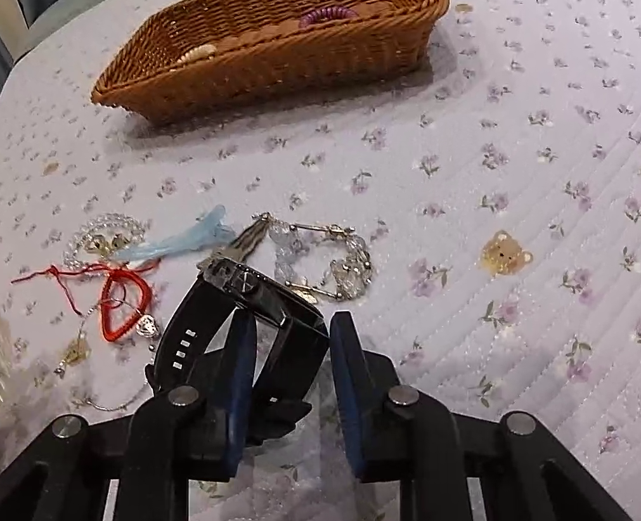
> Between the spot at pixel <291, 284> and the spot at pixel <33, 45>, what's closest to the camera? Reply in plain English.
The nearer one is the spot at pixel <291, 284>.
> How much is the distance from the spot at pixel <142, 323> to the spot at pixel <260, 205>? Reply in plain English.
Approximately 94 mm.
> I'd like the distance from the camera to the spot at pixel <146, 417>. Reply in plain English.
Close to 70 mm.
> Of the spot at pixel <142, 323> and the spot at pixel <53, 248>, which sits deeper in the scene? Reply in plain English.
The farther one is the spot at pixel <53, 248>.
> distance the spot at pixel <21, 144> and the spot at pixel <291, 284>
Reply in plain English.
About 439 mm, straight-line.
> Checking: how far is the spot at pixel <21, 144> from my camera right now? Reply in plain English.
It's about 371 mm away.
